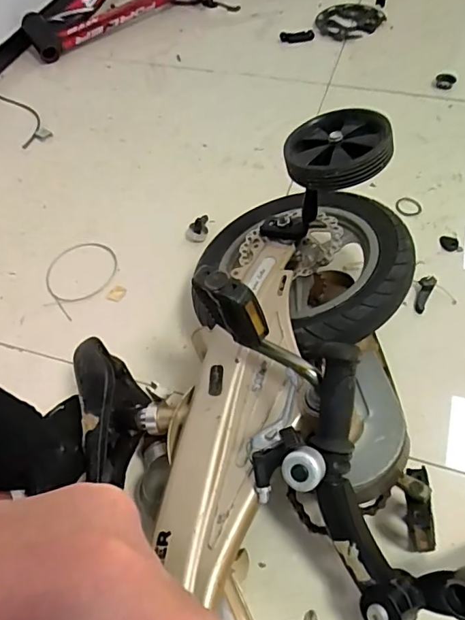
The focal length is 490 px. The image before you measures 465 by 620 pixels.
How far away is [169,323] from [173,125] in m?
0.477

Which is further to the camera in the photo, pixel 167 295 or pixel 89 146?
pixel 89 146

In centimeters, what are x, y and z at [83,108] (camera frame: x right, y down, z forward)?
(-33.4, -45.1, 109.9)

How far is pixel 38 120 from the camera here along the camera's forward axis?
1018 mm

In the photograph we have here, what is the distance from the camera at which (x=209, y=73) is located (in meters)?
1.081

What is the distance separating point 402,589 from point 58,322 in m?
0.571

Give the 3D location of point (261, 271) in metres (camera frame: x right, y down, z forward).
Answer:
(0.034, -0.046, 0.592)

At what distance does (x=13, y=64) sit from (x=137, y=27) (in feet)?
1.085

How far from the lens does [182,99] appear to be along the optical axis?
1.074 metres

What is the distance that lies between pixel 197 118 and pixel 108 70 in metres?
0.328

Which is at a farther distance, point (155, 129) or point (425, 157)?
point (155, 129)

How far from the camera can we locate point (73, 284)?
0.789m

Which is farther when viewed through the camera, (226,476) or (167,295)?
(167,295)

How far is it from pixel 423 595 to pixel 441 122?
0.873m

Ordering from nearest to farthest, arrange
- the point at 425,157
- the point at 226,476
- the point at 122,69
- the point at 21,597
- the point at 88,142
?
the point at 21,597, the point at 226,476, the point at 425,157, the point at 88,142, the point at 122,69

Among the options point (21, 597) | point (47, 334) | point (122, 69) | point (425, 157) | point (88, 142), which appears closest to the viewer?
point (21, 597)

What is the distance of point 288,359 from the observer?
47.3cm

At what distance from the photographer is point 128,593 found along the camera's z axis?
4.45 inches

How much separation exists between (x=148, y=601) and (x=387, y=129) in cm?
46.4

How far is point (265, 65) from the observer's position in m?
1.191

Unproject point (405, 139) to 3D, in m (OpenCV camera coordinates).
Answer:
(0.333, -0.328, 0.951)

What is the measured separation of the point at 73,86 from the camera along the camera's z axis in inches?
44.76

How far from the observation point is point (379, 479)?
47.7 centimetres
